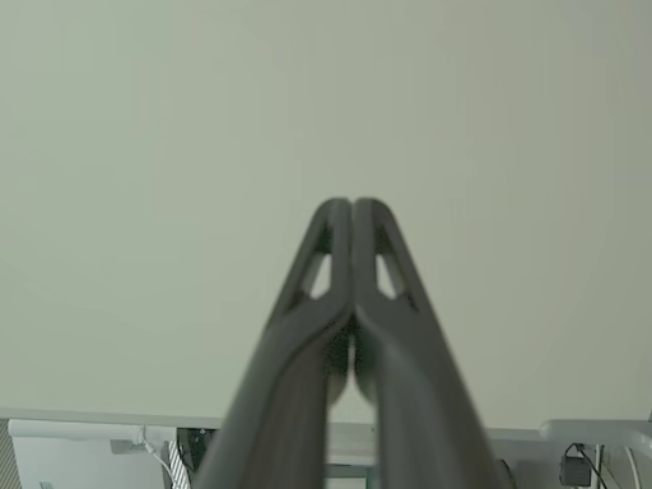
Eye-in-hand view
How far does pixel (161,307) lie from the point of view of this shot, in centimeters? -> ~89.9 centimeters.
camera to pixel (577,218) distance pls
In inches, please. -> ~31.0 inches.
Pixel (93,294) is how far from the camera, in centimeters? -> ~89.0 centimeters.
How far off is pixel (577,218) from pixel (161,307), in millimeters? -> ~580 millimeters.
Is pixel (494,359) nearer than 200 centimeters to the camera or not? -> Yes.
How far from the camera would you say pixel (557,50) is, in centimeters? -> ~66.7 centimeters.
